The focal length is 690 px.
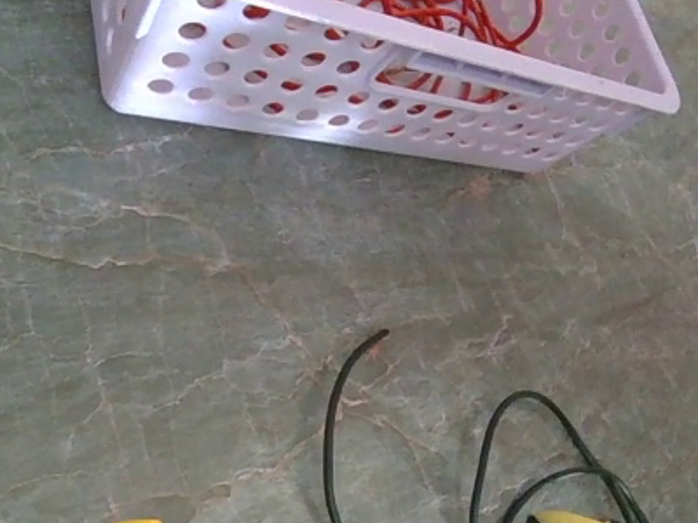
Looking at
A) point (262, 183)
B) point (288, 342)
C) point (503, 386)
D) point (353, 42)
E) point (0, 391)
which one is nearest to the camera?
point (0, 391)

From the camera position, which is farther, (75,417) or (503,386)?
(503,386)

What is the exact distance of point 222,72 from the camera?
0.236 metres

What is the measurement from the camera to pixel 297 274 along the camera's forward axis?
0.265 metres

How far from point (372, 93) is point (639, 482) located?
0.728ft

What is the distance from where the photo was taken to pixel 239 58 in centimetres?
22.9

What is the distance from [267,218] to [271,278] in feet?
0.083

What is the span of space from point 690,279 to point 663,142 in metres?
0.115

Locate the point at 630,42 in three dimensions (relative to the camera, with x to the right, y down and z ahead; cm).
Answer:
(13.7, -10.6, 34.1)

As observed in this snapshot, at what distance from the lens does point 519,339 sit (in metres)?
0.320

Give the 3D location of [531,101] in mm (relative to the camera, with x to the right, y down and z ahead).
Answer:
(77, -67, 295)

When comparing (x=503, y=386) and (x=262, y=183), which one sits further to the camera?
(x=503, y=386)

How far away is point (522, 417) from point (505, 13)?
0.235 meters

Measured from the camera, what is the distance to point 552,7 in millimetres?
378

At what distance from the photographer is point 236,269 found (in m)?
0.250

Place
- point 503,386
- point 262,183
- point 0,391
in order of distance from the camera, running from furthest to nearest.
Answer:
point 503,386, point 262,183, point 0,391

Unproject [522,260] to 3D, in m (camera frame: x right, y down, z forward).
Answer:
(0.087, 0.000, 0.346)

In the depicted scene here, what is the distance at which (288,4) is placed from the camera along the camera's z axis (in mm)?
199

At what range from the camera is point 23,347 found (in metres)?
0.198

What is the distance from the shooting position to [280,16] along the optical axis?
21.0cm

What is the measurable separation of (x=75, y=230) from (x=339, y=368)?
0.344 ft

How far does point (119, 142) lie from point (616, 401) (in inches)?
10.29

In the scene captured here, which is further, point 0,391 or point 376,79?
point 376,79
